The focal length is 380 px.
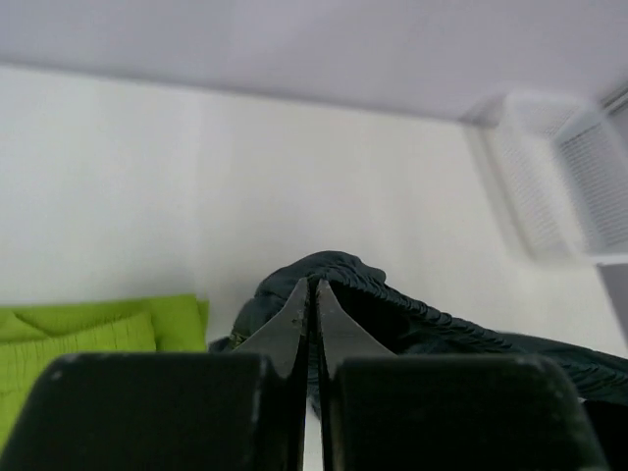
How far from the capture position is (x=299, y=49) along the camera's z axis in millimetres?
606

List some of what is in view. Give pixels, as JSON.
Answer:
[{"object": "gathered navy fabric", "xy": [412, 314]}]

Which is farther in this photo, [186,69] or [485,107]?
[485,107]

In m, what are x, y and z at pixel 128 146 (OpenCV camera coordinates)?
(-0.276, -0.134, 0.577)

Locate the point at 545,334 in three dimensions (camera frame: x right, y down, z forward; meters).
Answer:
(0.397, 0.167, 0.657)

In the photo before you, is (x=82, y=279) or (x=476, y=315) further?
(x=476, y=315)

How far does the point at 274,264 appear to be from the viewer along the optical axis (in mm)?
568

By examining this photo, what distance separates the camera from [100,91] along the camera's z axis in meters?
0.602

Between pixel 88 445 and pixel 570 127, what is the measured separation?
1024 millimetres

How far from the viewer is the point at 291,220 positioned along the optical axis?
0.605 meters

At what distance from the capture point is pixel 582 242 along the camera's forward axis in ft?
2.554

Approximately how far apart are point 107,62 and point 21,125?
0.509 ft

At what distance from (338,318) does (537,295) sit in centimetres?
70.8

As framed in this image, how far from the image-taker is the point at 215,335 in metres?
0.508

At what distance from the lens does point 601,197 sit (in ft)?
2.592

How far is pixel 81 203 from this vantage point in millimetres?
526

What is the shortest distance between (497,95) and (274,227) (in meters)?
0.522

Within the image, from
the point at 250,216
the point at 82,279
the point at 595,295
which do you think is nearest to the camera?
the point at 82,279
